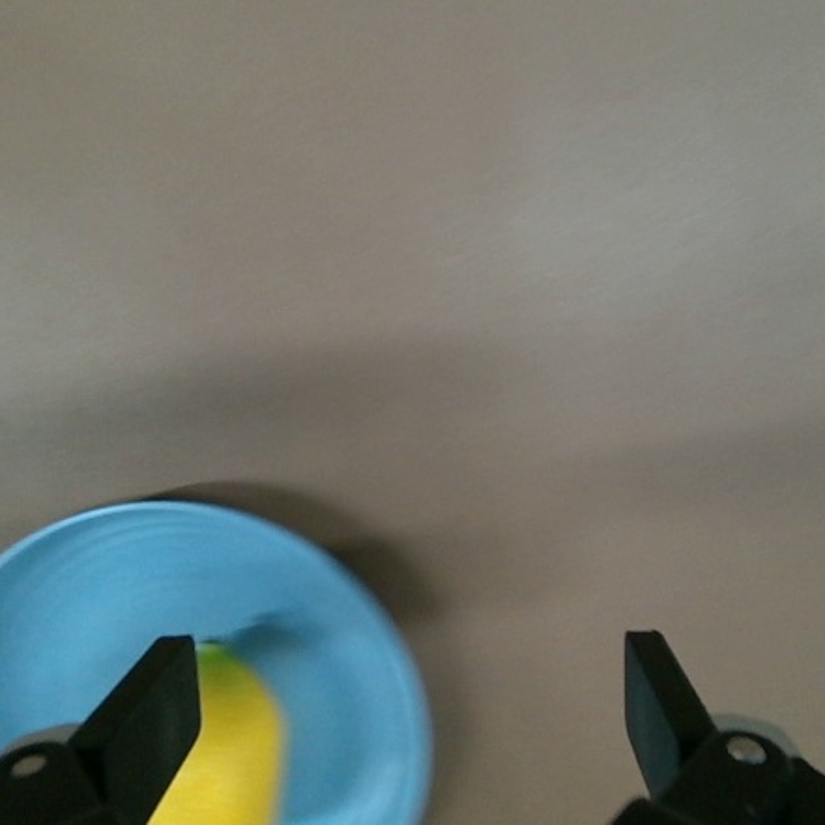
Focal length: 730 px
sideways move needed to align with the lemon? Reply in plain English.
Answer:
About 7.1 centimeters left, I think.
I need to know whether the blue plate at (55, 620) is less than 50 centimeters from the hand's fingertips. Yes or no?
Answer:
yes
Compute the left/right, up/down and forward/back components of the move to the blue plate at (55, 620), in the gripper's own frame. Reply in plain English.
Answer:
It's 15.5 centimeters left, 5.4 centimeters down and 12.7 centimeters forward in the gripper's frame.
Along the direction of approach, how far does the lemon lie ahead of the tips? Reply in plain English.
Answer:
Roughly 7.7 centimeters ahead of the tips.
